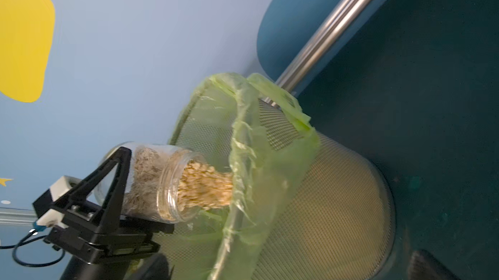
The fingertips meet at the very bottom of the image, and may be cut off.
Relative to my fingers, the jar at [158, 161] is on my left.
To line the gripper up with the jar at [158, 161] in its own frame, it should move 0.142 m left and 0.063 m down.
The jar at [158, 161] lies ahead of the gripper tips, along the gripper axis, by 0.167 m.
